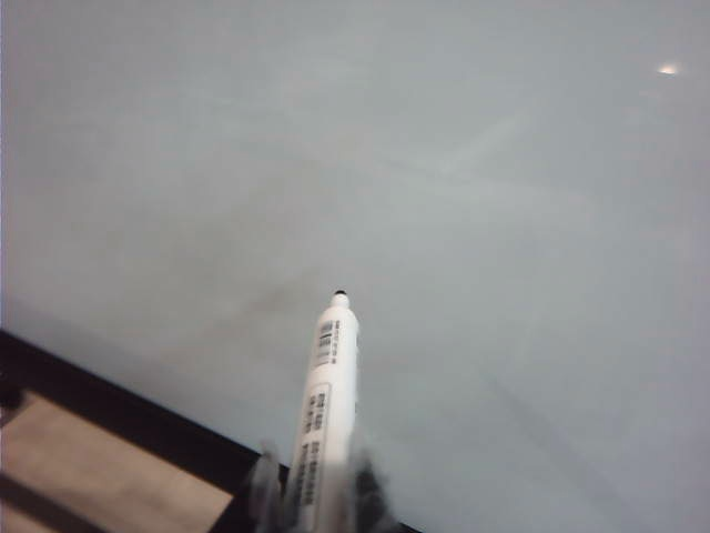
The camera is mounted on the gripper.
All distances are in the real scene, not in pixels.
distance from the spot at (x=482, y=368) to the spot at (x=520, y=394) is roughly 0.9 inches
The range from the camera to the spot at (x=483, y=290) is 9.6 inches.
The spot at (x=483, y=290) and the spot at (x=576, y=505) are 5.5 inches apart.
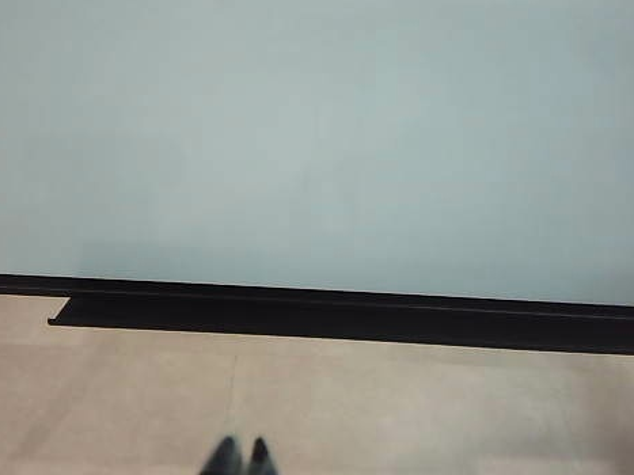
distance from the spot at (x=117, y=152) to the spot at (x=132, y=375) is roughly 7.6 inches
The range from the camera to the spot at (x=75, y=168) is 21.5 inches.
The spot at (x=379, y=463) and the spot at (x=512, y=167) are 10.5 inches apart.
